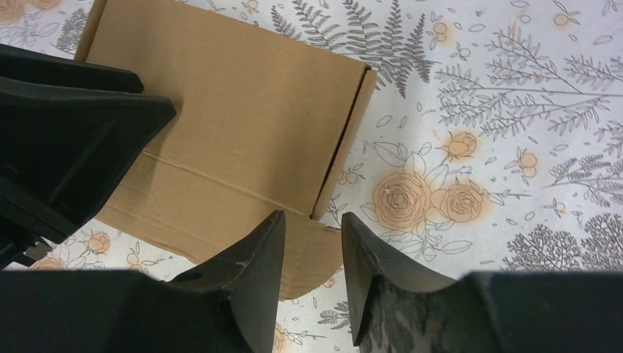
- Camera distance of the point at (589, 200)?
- 8.2 inches
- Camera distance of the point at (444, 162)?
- 8.7 inches
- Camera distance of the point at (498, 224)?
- 8.5 inches
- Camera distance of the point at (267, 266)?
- 4.0 inches
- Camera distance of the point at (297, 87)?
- 7.0 inches
